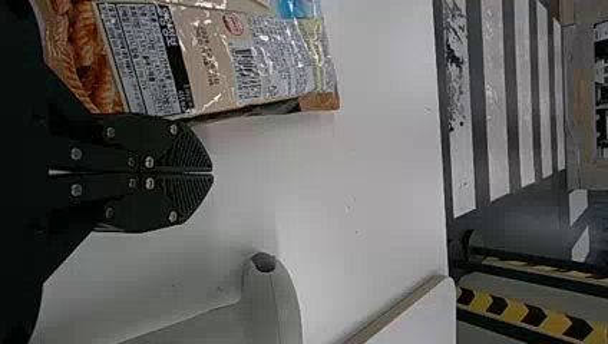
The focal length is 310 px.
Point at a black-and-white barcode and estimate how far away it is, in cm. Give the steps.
Position in the image: (251, 85)
Endpoints: (235, 75), (258, 72)
Size in pixels = sqrt((258 - 235)^2 + (75 - 72)^2) = 23 px
Actual size ≈ 1.7 cm
Depth = focal length * actual size / size in pixels = 310 * 1.7 / 23 = 22.9 cm
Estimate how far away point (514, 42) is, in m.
3.230
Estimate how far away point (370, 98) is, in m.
0.365
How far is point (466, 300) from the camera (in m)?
2.046
